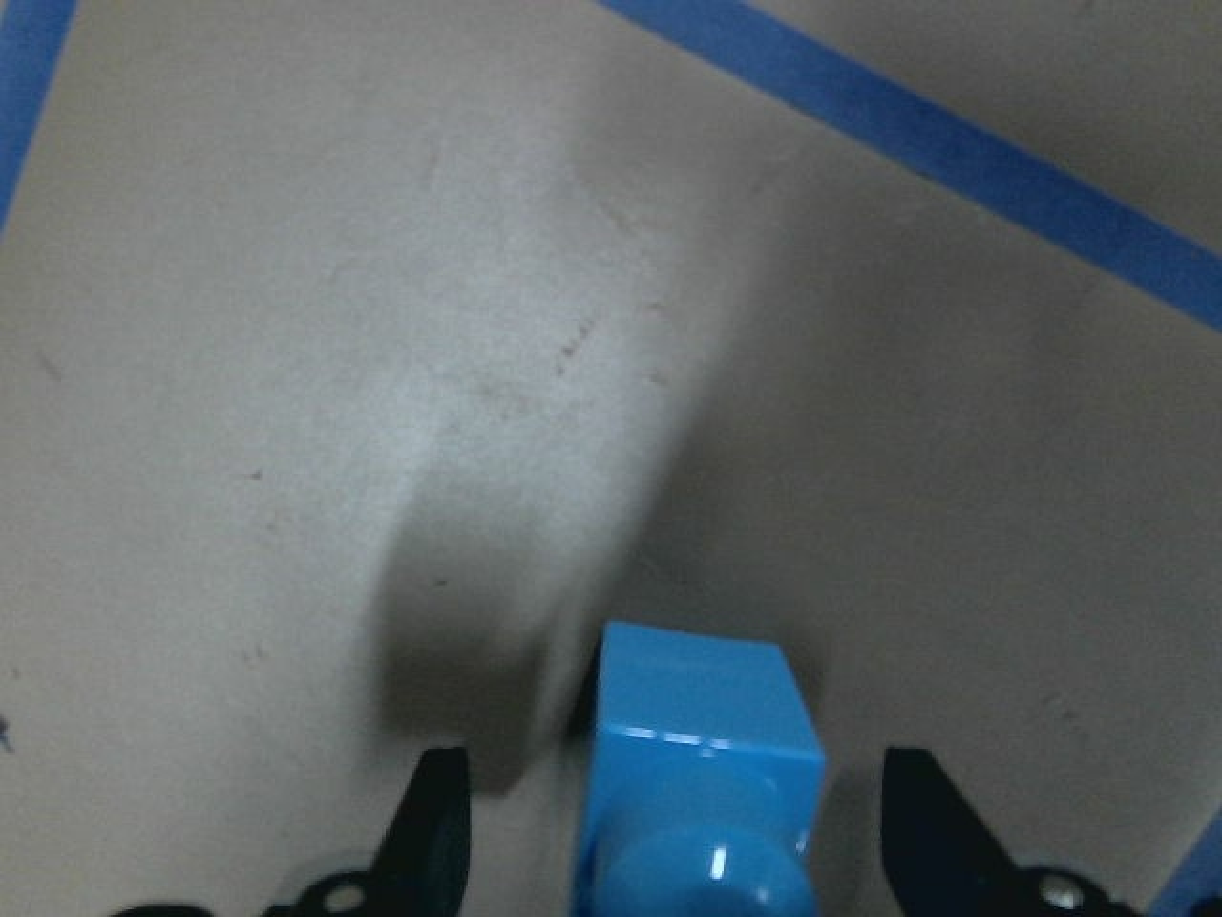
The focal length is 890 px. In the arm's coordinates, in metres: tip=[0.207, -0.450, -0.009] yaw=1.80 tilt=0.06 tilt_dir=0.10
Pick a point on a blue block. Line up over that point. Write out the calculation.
Blue block: pixel (707, 772)
Spot straight below the gripper: (684, 777)
Offset right in the image ~ 0.001 m
Offset up in the image ~ 0.022 m
Image right, in the arm's axes = (cos(yaw), sin(yaw)) = (cos(1.80), sin(1.80)) = (-0.227, 0.974)
Image up, in the arm's axes = (-sin(yaw), cos(yaw)) = (-0.974, -0.227)
Move = offset right * image right + offset up * image up = 0.001 * (-0.227, 0.974) + 0.022 * (-0.974, -0.227) = (-0.022, -0.004) m
Goal = tip + move = (0.207, -0.450) + (-0.022, -0.004) = (0.185, -0.454) m
Length of the move = sqrt((-0.022)**2 + (-0.004)**2) = 0.022 m
Lined up before the move (within 0.02 m)? 0.022 >= 0.02, so no
